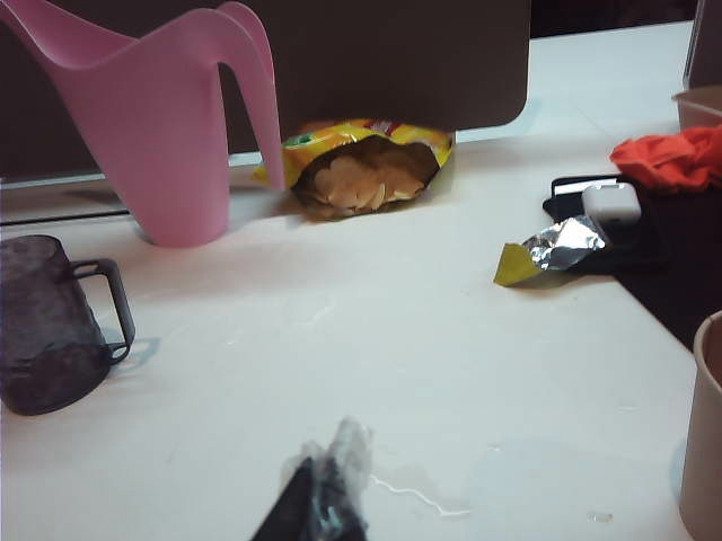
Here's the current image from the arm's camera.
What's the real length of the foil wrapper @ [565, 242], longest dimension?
roughly 85 mm
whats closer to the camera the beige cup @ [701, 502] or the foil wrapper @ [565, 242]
the beige cup
